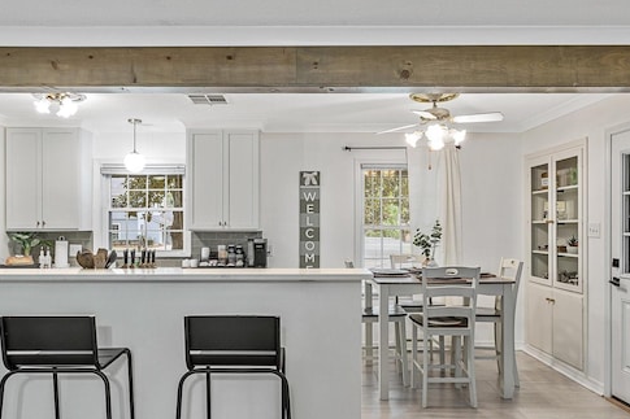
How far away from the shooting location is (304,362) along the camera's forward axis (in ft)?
10.9

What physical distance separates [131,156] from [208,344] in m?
3.60

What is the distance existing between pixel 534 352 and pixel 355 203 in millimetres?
2434

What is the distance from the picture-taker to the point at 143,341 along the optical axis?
3.28 metres

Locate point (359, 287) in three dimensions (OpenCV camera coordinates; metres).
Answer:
(0.24, 0.43, 3.32)

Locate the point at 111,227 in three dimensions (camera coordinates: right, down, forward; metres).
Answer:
(-2.31, 0.21, 6.76)

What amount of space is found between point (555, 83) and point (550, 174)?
272 centimetres

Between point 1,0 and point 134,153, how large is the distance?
308 centimetres

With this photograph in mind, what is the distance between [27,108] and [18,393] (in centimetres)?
330

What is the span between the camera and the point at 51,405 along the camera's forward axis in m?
3.26

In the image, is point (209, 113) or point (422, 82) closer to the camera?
point (422, 82)

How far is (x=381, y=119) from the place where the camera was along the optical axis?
623 cm

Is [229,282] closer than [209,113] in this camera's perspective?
Yes

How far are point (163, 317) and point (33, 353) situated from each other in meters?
0.71

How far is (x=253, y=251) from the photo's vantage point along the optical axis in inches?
249

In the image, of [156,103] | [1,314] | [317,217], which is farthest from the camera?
[317,217]

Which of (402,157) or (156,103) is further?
(402,157)

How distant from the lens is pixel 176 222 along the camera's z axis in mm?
6799

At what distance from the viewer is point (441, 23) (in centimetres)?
329

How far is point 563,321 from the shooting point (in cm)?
547

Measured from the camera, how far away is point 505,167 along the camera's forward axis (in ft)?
21.6

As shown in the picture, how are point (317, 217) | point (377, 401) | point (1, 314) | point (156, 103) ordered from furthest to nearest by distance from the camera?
point (317, 217) → point (156, 103) → point (377, 401) → point (1, 314)

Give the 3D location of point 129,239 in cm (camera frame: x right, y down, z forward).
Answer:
(-211, 34, 677)
